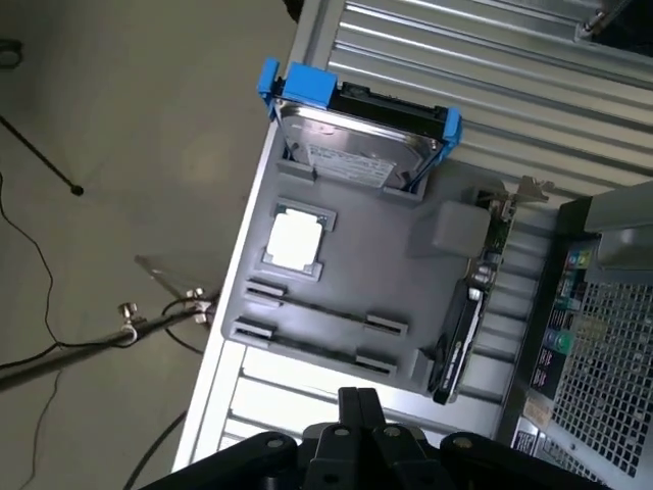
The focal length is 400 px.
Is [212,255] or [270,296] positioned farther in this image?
[212,255]

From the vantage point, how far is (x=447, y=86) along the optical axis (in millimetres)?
379

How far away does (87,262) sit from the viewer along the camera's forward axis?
1.24 meters

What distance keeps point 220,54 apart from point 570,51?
1144mm

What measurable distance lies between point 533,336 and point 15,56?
1.66 m

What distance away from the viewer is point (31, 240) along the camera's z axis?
1.26 metres

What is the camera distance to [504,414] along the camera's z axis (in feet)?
1.15

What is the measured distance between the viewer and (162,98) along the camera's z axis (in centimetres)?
126.8

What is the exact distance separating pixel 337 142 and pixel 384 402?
241 mm

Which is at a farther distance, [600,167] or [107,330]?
[107,330]

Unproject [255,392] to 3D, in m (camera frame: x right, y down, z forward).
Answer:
(-0.065, 0.132, 0.372)

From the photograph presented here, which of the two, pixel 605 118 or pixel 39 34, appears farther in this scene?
pixel 39 34

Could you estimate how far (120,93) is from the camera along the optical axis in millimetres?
1272

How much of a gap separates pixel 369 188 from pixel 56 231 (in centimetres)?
125.2

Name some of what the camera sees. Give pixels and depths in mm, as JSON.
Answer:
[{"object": "square processor chip", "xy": [296, 241], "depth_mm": 354}, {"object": "floor", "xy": [102, 327], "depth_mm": 1233}, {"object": "blue bracket", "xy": [310, 86], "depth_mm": 218}, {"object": "grey parts tray", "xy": [346, 287], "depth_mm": 365}]

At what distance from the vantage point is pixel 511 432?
0.35m

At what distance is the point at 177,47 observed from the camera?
127.6 centimetres

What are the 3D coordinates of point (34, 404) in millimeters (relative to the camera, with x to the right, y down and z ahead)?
(-906, 482, 1234)
